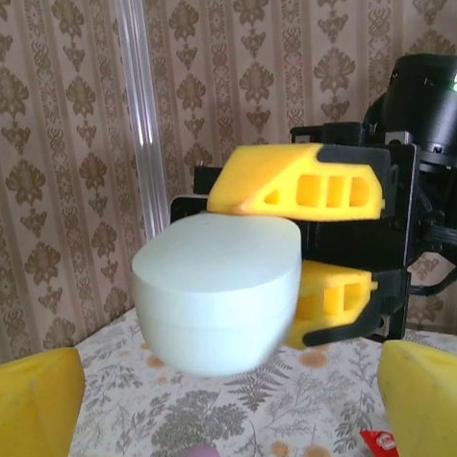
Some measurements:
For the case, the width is 39 mm.
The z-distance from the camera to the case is 77 mm.
